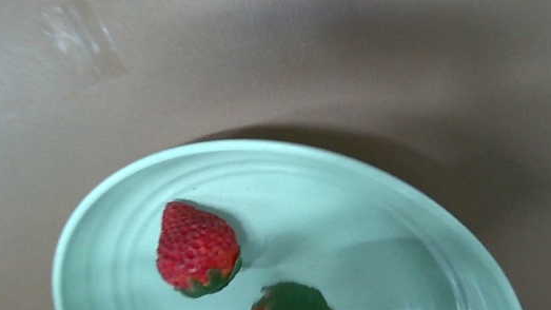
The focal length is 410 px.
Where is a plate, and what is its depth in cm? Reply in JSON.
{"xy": [429, 309], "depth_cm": 16.8}
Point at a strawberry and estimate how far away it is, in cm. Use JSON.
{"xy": [199, 250], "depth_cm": 15.3}
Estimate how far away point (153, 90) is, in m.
0.15
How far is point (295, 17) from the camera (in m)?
0.13
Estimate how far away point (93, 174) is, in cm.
17.5
